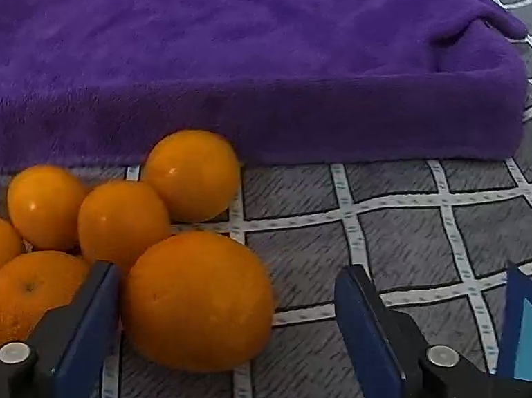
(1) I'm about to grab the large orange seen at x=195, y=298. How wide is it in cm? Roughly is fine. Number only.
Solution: 4
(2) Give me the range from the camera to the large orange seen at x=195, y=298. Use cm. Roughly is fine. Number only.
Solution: 10
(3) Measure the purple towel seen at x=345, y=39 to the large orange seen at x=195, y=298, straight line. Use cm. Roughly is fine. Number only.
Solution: 17
